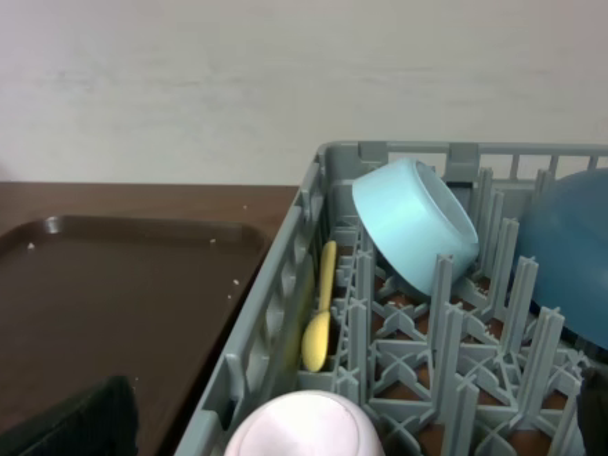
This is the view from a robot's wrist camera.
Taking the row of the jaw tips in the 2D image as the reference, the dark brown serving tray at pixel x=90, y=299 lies above it.
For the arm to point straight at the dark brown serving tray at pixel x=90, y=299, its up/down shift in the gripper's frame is 14.0 cm down.
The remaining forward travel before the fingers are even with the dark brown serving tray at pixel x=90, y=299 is 27.5 cm.
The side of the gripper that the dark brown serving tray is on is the left.
